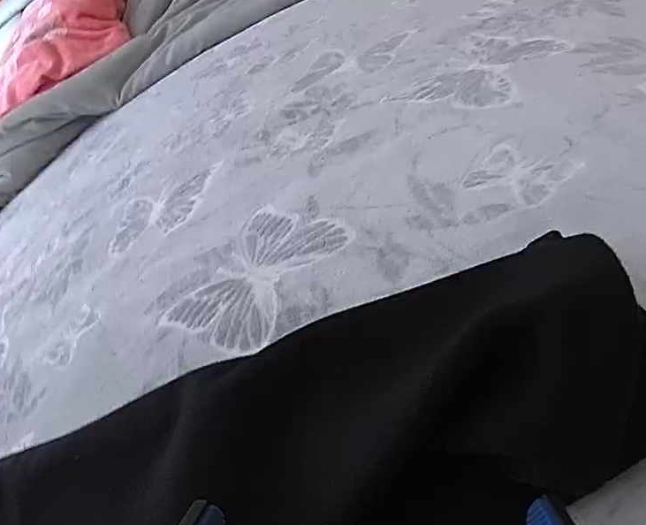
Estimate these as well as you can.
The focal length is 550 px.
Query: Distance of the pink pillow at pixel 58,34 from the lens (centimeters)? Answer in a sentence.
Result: Relative to the camera, the pink pillow at pixel 58,34 sits at a depth of 112.8 centimeters.
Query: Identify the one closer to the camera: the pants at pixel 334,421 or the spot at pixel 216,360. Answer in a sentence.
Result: Depth-wise, of the pants at pixel 334,421 and the spot at pixel 216,360, the nearer is the pants at pixel 334,421.
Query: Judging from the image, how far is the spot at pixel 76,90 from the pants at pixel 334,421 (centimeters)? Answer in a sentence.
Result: The direct distance between the spot at pixel 76,90 and the pants at pixel 334,421 works out to 106.7 centimeters.
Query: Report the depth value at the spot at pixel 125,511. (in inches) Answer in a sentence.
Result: Along the camera's viewing axis, the spot at pixel 125,511 is 9.3 inches out.
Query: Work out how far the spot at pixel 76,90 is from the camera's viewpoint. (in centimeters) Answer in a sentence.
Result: Relative to the camera, the spot at pixel 76,90 sits at a depth of 103.0 centimeters.
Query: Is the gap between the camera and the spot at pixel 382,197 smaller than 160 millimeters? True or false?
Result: False.
